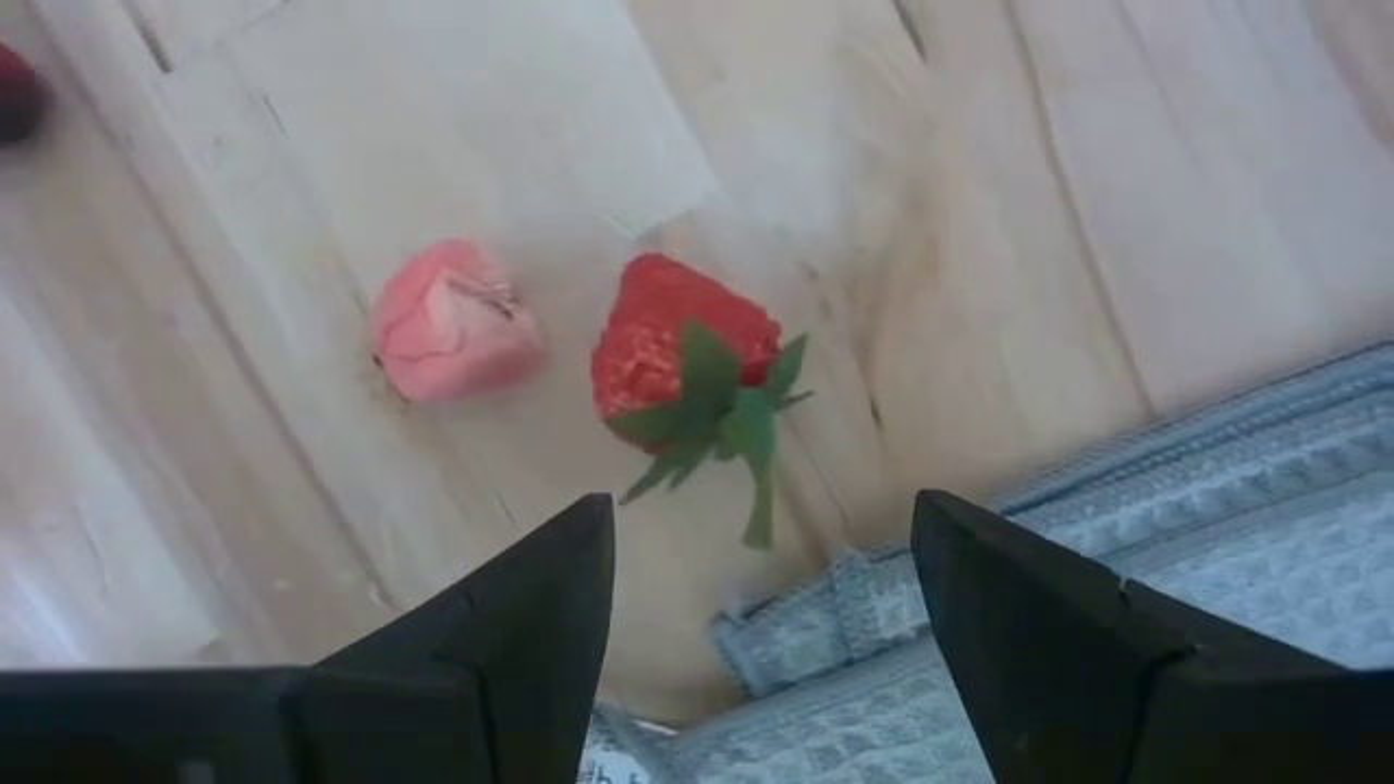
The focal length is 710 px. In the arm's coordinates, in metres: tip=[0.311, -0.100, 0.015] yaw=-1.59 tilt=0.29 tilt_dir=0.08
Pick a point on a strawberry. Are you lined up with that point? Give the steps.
Strawberry: pixel (687, 358)
Spot straight below the gripper: (756, 478)
Offset right in the picture ≈ -0.012 m
Offset up in the picture ≈ 0.024 m
Picture right, in the arm's axes = (cos(yaw), sin(yaw)) = (cos(-1.59), sin(-1.59)) = (-0.019, -1.000)
Picture up, in the arm's axes = (-sin(yaw), cos(yaw)) = (1.000, -0.019)
Move = offset right * picture right + offset up * picture up = -0.012 * (-0.019, -1.000) + 0.024 * (1.000, -0.019) = (0.024, 0.012) m
Target = tip + move = (0.311, -0.100) + (0.024, 0.012) = (0.335, -0.088) m
Length of the move = sqrt(0.024^2 + 0.012^2) = 0.027 m
Lined up (within 0.02 m)? 0.027 >= 0.02, so no
